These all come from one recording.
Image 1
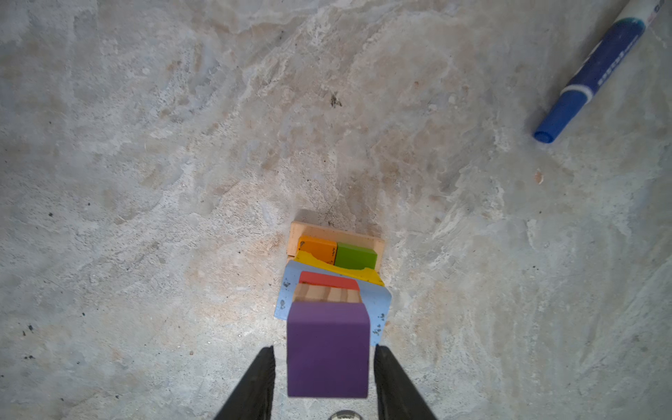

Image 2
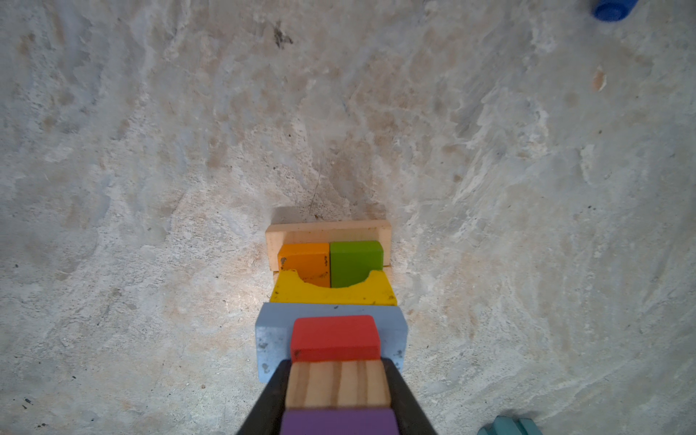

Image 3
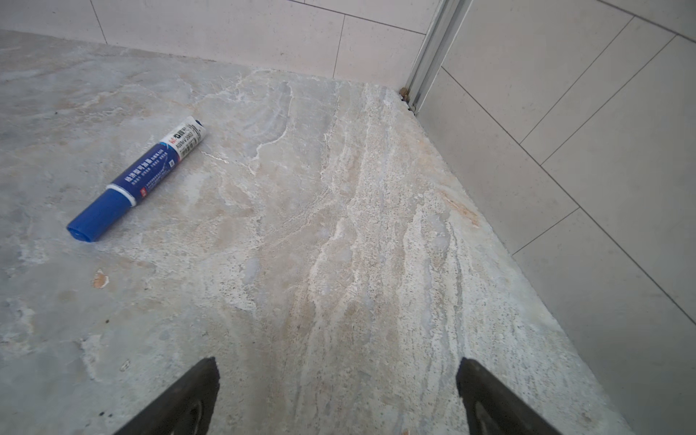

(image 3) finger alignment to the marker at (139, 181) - 14 cm left, then 4 cm up.
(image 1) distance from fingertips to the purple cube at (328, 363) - 1 cm.
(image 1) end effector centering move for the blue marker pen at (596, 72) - 20 cm right, then 10 cm up.
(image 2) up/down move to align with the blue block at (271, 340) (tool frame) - 1 cm up.
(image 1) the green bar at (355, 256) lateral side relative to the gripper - Right.
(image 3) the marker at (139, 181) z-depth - 18 cm.
